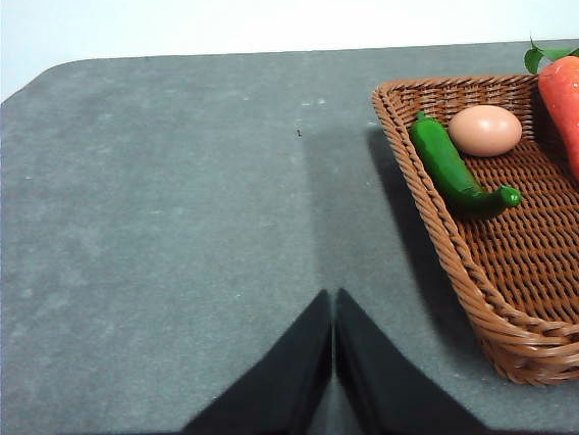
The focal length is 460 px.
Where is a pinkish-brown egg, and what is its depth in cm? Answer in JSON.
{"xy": [485, 131], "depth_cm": 37.8}
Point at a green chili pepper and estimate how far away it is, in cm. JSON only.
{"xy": [467, 199], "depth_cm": 30.8}
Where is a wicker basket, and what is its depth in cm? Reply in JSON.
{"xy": [551, 277], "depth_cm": 27.9}
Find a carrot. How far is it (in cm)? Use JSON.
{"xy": [565, 82], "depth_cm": 37.5}
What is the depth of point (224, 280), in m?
0.30
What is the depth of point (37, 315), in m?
0.27
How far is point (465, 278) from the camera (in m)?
0.20
